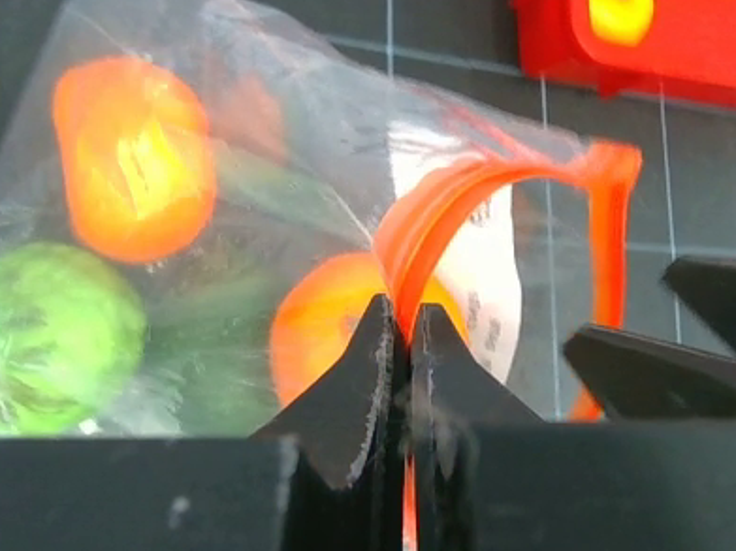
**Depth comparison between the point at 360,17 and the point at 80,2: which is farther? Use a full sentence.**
Of the point at 360,17 and the point at 80,2, the one sitting further away is the point at 360,17.

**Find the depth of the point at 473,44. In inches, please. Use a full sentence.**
Along the camera's viewing axis, the point at 473,44 is 17.5 inches out.

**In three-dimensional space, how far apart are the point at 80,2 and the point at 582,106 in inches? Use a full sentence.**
Measured point to point, the point at 80,2 and the point at 582,106 are 12.0 inches apart.

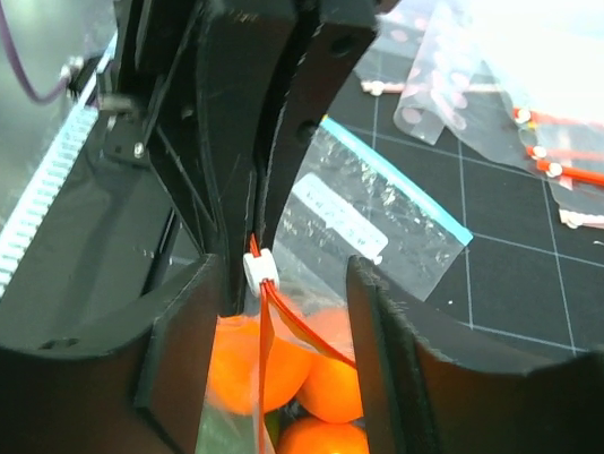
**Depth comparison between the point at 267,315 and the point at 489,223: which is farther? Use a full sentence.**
Of the point at 267,315 and the point at 489,223, the one sitting further away is the point at 489,223.

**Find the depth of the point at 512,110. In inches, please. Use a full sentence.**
Along the camera's viewing axis, the point at 512,110 is 22.5 inches out.

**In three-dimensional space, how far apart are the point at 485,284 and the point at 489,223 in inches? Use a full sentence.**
Measured point to point, the point at 485,284 and the point at 489,223 are 3.0 inches apart.

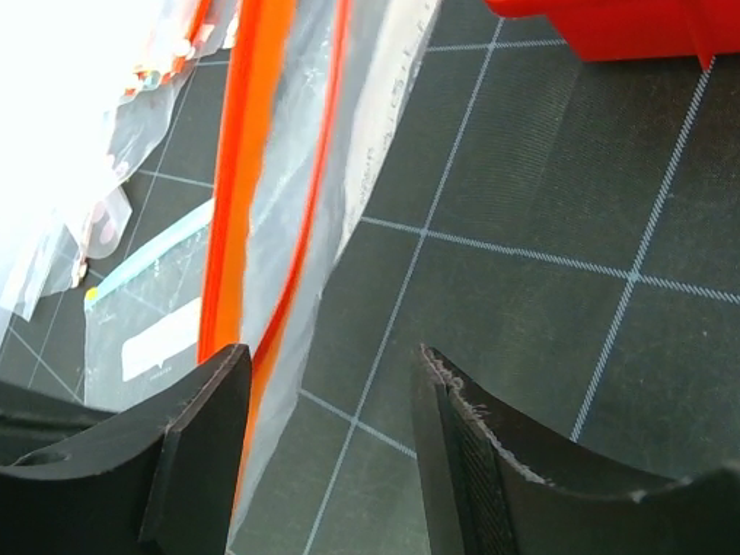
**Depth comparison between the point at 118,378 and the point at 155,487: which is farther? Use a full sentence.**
Of the point at 118,378 and the point at 155,487, the one sitting further away is the point at 118,378.

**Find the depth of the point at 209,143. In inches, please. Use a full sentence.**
Along the camera's viewing axis, the point at 209,143 is 18.3 inches out.

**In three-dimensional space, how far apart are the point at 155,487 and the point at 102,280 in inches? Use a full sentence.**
Measured point to point, the point at 155,487 and the point at 102,280 are 19.7 inches apart.

